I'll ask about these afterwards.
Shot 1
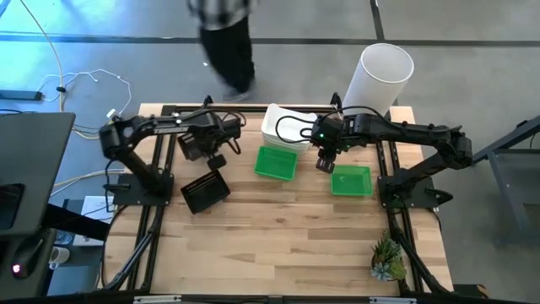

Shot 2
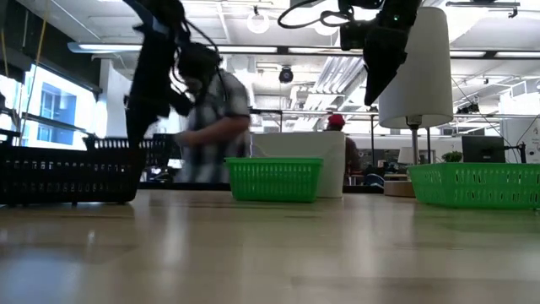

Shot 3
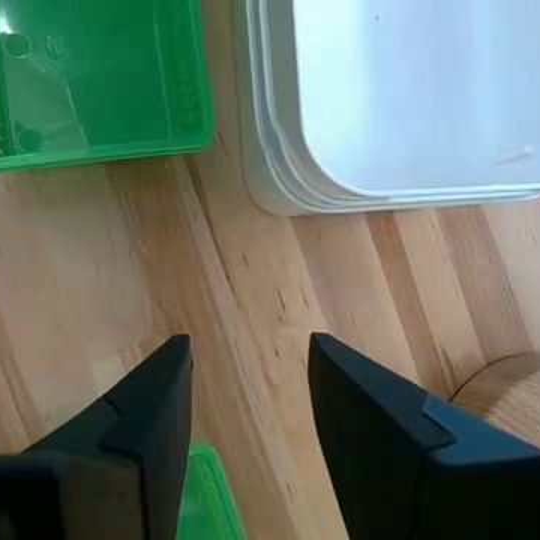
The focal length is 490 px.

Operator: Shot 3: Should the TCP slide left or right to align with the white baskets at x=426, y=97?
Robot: With the gripper as reference, the white baskets at x=426, y=97 sits to the right.
